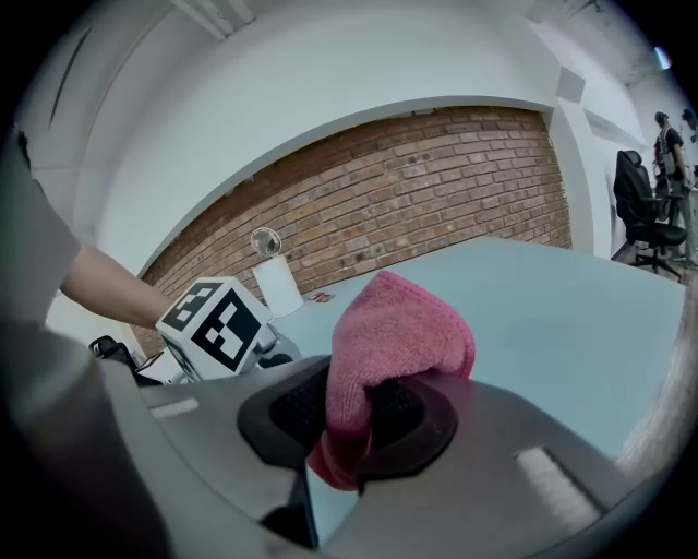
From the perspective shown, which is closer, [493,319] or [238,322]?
[238,322]

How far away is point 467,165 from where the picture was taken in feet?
2.01

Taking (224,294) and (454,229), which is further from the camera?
(454,229)

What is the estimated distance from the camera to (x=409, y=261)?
2.353 ft

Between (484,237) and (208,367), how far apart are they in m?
0.96

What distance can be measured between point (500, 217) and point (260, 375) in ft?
3.47

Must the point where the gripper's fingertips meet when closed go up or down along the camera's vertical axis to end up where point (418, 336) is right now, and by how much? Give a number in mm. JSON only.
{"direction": "up", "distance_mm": 21}

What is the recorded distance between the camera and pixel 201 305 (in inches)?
3.71

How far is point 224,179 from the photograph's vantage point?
597 mm

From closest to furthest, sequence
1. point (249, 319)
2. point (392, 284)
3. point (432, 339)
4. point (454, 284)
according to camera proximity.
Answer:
point (432, 339), point (392, 284), point (249, 319), point (454, 284)

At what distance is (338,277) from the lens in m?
0.81

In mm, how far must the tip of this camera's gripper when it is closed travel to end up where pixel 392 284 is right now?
57

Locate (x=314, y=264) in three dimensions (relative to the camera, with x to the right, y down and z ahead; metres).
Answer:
(-0.185, -0.050, 0.801)

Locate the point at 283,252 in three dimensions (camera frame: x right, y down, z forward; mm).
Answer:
(-353, -113, 800)

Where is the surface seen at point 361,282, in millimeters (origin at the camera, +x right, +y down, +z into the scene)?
(40, 31, 683)

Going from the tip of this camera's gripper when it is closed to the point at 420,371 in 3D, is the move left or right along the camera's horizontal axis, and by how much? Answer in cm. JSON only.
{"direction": "right", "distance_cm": 4.0}

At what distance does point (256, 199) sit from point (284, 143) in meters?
0.32

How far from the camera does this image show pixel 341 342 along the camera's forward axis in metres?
0.09

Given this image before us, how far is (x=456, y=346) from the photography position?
0.247ft

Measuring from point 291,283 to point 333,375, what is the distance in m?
0.59

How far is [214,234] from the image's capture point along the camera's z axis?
80.9cm

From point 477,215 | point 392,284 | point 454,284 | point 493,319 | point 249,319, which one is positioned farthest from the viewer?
point 477,215

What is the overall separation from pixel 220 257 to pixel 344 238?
768 mm

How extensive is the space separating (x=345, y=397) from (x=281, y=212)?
0.85 metres

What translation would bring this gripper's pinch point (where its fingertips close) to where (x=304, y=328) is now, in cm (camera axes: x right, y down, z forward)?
(-12.9, 10.0, 34.3)

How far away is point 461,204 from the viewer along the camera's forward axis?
2.181 ft
